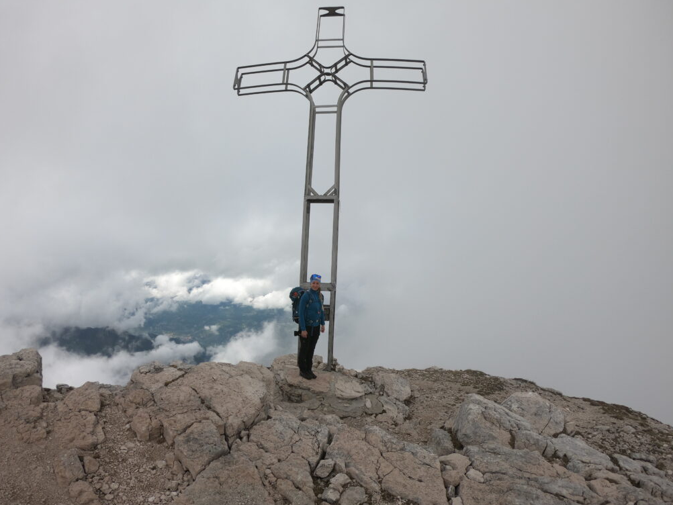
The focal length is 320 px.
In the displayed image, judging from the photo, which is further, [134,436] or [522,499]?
[134,436]

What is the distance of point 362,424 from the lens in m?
8.31

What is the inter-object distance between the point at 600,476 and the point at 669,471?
2.41 metres

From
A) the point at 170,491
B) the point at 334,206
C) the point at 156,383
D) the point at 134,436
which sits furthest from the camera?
the point at 334,206

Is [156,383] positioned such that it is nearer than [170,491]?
No

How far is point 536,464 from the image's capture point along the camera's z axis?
6.01m

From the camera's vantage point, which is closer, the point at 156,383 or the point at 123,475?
the point at 123,475

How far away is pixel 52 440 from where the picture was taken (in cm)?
570

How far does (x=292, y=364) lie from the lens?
10982mm

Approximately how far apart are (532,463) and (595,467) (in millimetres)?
1442

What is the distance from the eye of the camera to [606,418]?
9170mm

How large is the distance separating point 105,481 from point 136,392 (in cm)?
205

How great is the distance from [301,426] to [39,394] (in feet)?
17.4

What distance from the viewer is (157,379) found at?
25.1 ft

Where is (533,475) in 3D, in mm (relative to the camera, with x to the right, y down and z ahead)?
(3513, 3995, 5725)

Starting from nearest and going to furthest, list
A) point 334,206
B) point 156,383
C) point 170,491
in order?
point 170,491 → point 156,383 → point 334,206

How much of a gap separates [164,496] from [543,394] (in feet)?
37.7

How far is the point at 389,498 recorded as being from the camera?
207 inches

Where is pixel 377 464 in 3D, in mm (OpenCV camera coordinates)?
(757, 3911, 5915)

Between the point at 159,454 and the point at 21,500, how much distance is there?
1792mm

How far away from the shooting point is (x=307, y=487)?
528cm

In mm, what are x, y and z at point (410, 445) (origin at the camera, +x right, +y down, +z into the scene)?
(1481, 3912, 6487)

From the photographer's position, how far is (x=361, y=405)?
8.98 metres
